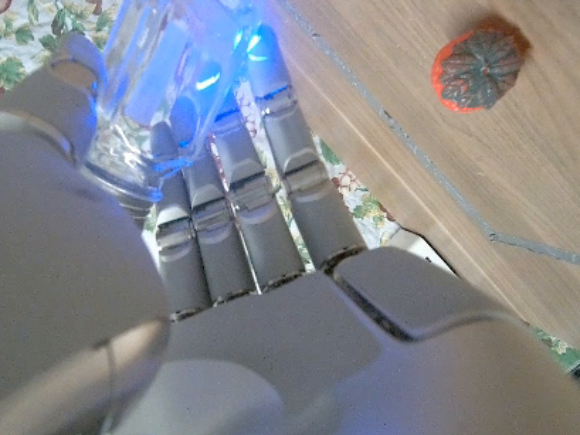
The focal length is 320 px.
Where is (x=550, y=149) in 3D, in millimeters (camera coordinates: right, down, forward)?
(171, -42, 257)

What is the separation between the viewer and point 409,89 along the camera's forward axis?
1.032ft

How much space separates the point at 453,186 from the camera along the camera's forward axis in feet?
1.319

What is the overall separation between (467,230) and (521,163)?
19.5 cm

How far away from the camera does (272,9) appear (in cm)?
37.4

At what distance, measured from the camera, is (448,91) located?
0.211m

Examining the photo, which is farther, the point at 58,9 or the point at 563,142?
the point at 58,9

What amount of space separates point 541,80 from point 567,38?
1.21 inches

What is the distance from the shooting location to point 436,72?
8.39 inches

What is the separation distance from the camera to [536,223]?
0.340m

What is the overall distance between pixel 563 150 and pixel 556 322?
33.0cm

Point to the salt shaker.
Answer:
(156, 72)

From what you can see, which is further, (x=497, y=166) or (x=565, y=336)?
(x=565, y=336)

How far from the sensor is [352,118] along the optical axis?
453mm

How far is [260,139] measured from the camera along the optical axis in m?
0.610

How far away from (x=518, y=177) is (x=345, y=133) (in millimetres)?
256

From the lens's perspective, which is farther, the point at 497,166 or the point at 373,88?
the point at 373,88

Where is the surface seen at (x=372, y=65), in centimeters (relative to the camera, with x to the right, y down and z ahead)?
(7.4, -13.3, 32.7)
